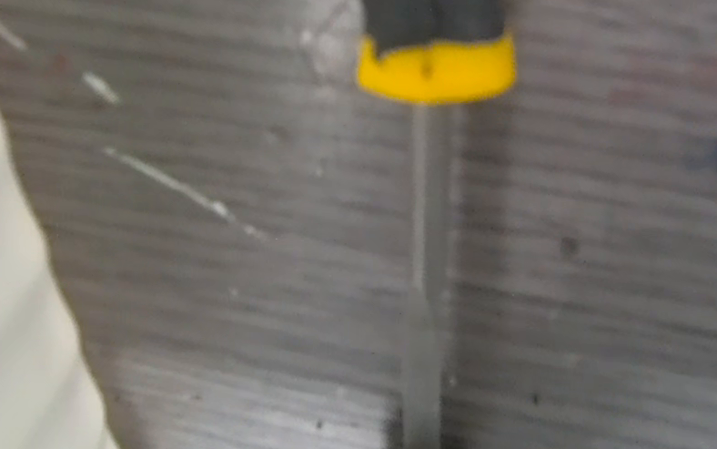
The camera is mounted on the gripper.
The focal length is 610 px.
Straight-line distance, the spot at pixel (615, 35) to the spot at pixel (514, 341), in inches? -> approx 1.6 inches
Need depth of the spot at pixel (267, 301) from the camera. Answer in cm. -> I'd estimate 8.5 centimetres.
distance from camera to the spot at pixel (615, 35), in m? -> Roughly 0.050 metres from the viewpoint.
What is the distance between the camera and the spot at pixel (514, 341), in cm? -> Close to 7.8 centimetres.
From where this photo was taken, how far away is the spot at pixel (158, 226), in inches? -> Approximately 3.2 inches.
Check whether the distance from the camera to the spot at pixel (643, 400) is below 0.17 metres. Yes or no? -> yes
